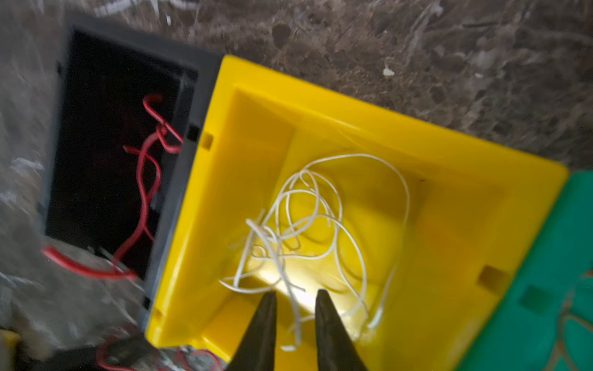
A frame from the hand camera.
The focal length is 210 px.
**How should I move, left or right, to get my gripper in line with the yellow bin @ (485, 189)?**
Right

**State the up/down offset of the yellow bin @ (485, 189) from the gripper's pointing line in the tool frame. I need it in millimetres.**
Up: 57 mm

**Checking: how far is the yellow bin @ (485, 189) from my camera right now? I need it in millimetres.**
67 mm

